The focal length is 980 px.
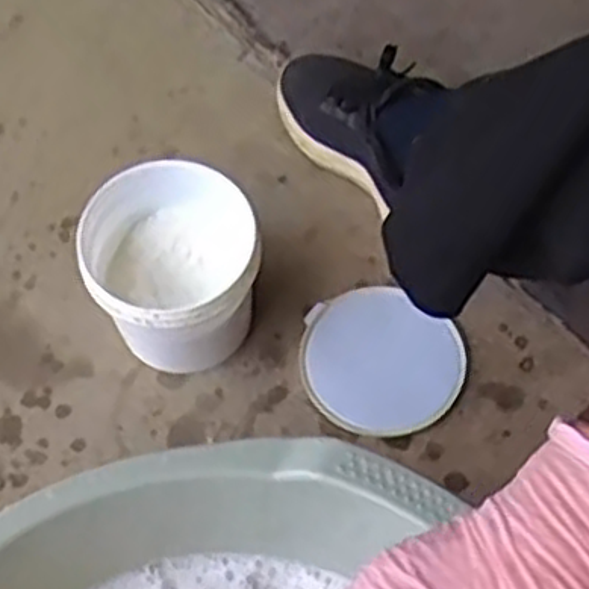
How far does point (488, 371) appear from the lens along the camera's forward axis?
78.6 centimetres

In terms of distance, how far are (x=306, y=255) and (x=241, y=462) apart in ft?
1.029

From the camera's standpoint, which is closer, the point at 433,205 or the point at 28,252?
the point at 433,205

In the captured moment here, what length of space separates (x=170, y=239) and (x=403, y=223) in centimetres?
22.8

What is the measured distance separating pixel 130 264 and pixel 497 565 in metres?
0.490

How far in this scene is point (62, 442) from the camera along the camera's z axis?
0.754m

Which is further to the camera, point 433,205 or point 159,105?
point 159,105

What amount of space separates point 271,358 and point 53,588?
26.1 centimetres

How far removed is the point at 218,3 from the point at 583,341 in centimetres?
48.1

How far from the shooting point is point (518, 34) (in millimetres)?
966

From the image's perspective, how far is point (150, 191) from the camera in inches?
28.82

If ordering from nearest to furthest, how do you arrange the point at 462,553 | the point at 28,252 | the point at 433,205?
the point at 462,553, the point at 433,205, the point at 28,252

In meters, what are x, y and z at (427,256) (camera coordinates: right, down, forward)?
(0.081, -0.022, 0.604)

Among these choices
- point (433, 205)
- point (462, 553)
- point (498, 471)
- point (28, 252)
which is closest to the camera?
point (462, 553)

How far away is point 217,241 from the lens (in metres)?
0.740

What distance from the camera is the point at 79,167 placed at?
35.46 inches

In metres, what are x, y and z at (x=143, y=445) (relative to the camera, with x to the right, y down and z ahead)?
(-0.117, 0.117, 0.749)

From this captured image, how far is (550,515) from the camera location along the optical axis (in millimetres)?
329

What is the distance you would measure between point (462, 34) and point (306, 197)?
23.9 centimetres

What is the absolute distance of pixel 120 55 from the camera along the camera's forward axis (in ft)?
3.156

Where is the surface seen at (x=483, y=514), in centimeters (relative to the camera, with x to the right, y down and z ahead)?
(6.8, 7.9, 34.7)

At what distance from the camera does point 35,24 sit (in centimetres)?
99.2

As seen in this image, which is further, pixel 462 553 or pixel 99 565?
pixel 99 565
